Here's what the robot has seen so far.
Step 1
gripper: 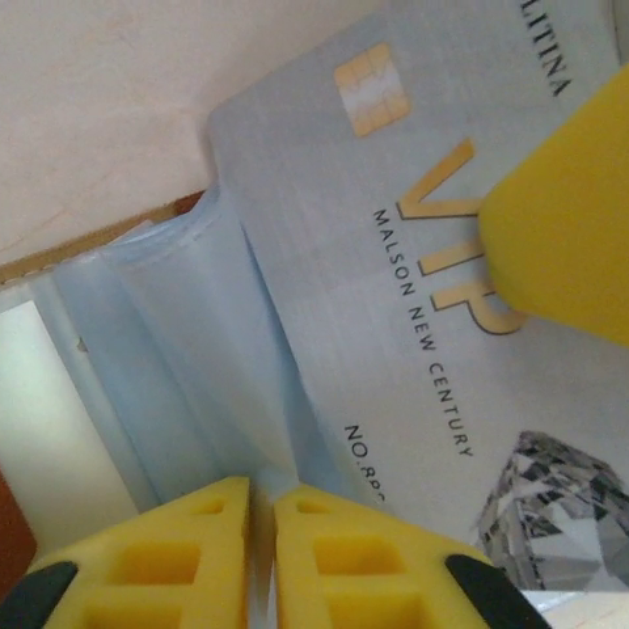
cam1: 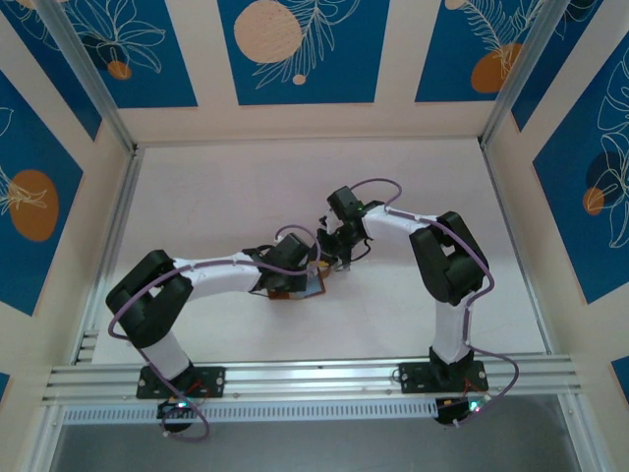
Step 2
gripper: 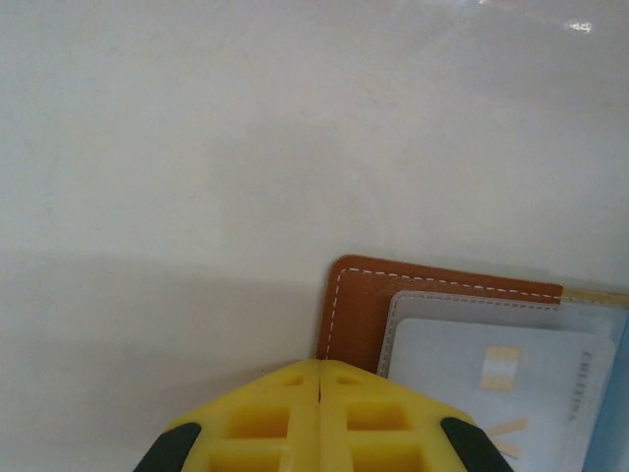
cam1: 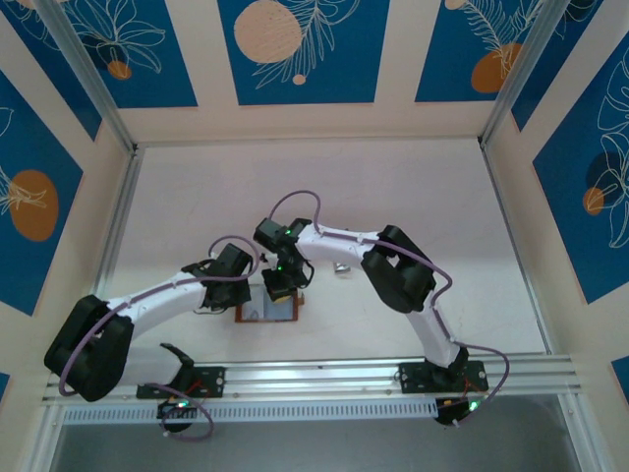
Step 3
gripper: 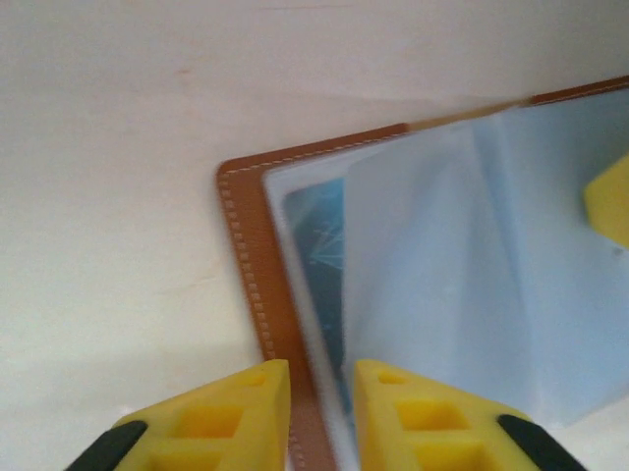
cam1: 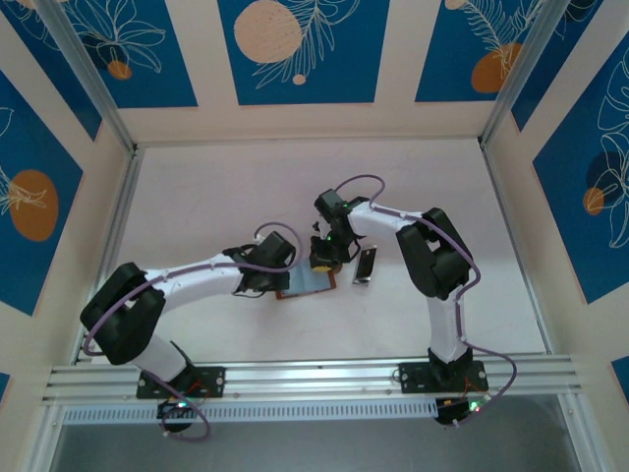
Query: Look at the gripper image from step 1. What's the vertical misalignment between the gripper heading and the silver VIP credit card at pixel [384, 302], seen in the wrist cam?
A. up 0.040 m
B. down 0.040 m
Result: A.
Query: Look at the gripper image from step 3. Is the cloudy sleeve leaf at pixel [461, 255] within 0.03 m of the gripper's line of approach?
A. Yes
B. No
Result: B.
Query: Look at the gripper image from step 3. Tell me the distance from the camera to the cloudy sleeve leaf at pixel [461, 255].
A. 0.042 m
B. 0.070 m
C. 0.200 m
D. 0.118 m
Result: D.
